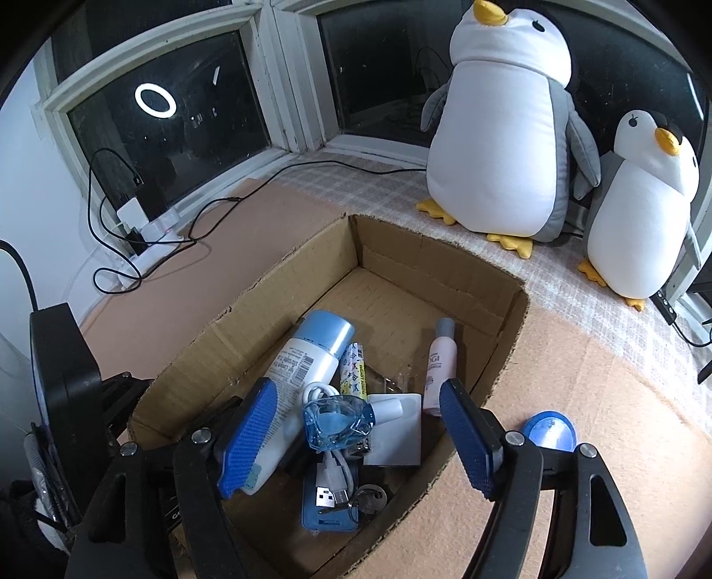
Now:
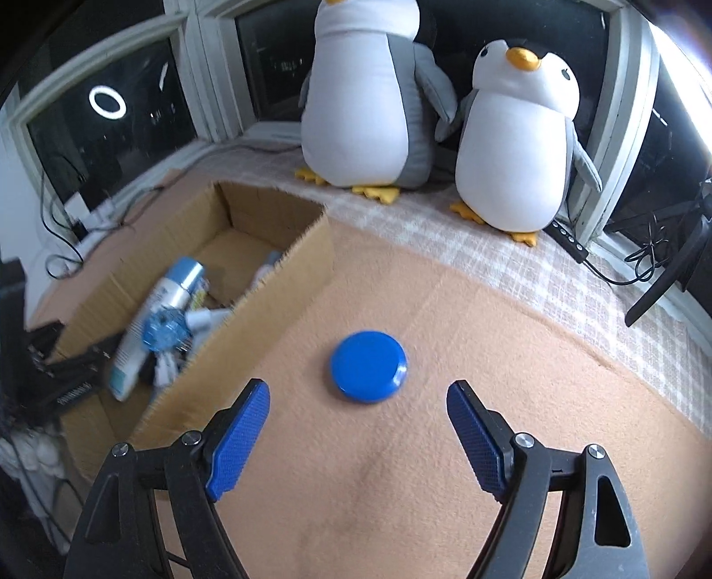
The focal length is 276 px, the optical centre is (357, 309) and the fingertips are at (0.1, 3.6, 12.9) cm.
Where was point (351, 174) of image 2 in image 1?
[494, 223]
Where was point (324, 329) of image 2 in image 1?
[501, 407]
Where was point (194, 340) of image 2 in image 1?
[374, 433]
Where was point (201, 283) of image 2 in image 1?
[356, 350]
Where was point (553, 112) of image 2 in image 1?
[680, 196]
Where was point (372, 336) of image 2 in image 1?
[548, 416]
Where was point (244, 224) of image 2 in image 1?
[382, 268]
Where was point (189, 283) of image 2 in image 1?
[336, 349]
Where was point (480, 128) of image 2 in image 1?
[624, 200]
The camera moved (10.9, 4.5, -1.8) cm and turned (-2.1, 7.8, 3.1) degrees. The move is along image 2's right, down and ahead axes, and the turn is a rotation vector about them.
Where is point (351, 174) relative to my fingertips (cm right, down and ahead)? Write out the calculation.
Same point in image 1: (494, 223)
Lens distortion: too large to triangulate
Estimated depth ~ 28.6 cm
Right of the camera ~ -0.7 cm
Down from the camera ~ -15.3 cm
From the fingertips = (right, down, depth) - fingertips = (-0.7, -15.3, 28.6) - (0.1, 3.6, 12.9) = (-0.8, -18.9, 15.7) cm
Is that point where the fingertips would close? no
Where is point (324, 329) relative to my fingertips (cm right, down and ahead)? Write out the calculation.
Same point in image 1: (501, 407)
Lens distortion: too large to triangulate
Estimated depth ~ 20.7 cm
Right of the camera = (x - centre x) * depth / focal length = (324 - 357) * 20.7 / 276 = -2.5 cm
Down from the camera = (y - centre y) * depth / focal length = (329 - 309) * 20.7 / 276 = 1.5 cm
From the fingertips = (right, down, depth) - fingertips = (-2.5, 1.5, 20.7) - (0.1, 3.6, 12.9) = (-2.6, -2.1, 7.8) cm
Is that point where the fingertips would close? no
